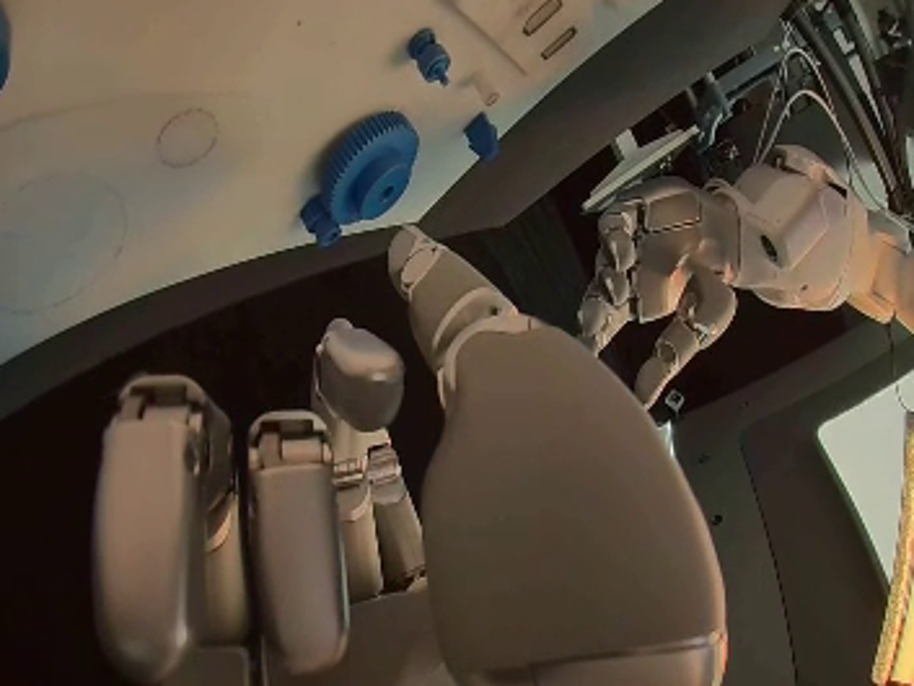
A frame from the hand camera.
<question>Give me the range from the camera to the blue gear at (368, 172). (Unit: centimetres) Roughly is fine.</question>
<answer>Around 17 cm</answer>
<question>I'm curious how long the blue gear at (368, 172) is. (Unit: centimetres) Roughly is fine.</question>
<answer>Around 8 cm</answer>
